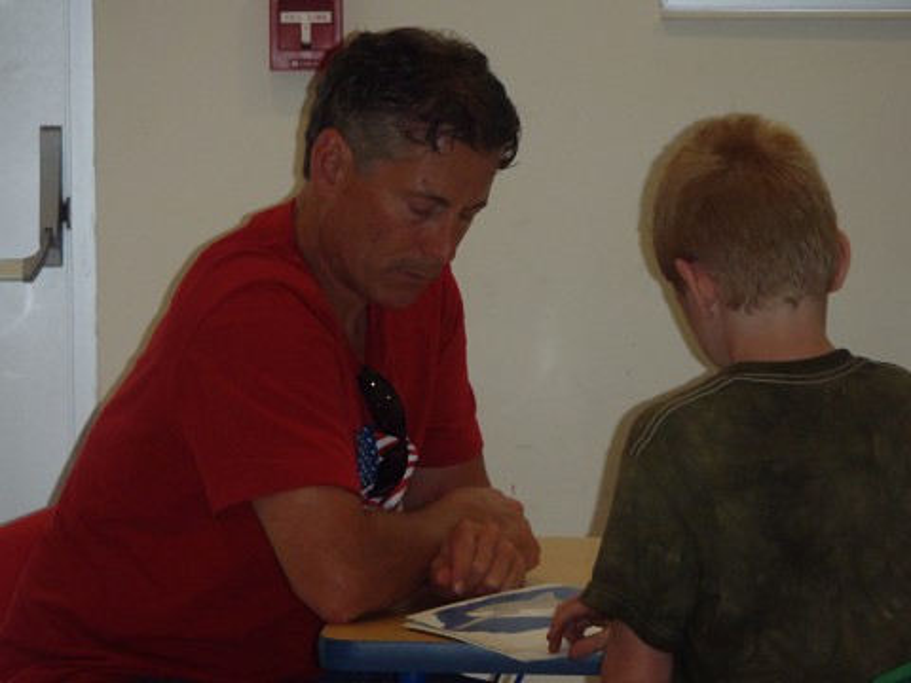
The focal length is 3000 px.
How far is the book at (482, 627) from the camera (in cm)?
271.1
